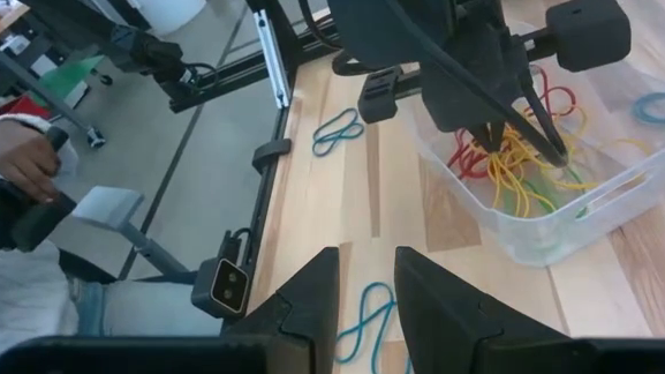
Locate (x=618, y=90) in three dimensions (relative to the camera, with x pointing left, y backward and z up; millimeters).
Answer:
(-267, -349, 90)

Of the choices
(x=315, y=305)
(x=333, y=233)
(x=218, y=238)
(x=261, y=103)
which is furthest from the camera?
(x=261, y=103)

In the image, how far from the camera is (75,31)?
1.997 ft

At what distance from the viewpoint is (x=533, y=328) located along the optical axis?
61 mm

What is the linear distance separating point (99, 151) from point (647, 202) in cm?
337.5

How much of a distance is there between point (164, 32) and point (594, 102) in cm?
432.7

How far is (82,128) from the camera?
3.091 meters

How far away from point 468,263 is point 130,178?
2.573m

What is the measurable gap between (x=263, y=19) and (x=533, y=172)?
45.3 cm

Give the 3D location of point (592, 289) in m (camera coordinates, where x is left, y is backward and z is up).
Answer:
(-0.183, -0.259, -0.072)

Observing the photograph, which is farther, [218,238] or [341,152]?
[218,238]

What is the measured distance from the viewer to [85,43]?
623mm

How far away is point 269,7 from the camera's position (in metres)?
0.583

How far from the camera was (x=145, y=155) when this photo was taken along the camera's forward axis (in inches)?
100.60

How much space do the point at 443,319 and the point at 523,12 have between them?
1.743 feet

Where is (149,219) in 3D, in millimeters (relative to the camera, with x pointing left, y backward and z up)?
(1011, -2052, -182)

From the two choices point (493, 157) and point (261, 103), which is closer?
point (493, 157)

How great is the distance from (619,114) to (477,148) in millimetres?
124

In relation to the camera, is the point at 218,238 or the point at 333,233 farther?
the point at 218,238

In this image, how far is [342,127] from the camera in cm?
49.3

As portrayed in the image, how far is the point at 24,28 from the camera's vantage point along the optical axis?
313.3 centimetres

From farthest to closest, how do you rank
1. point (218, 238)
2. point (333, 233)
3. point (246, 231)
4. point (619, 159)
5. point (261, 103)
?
point (261, 103), point (218, 238), point (246, 231), point (333, 233), point (619, 159)

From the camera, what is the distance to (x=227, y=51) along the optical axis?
3041 mm
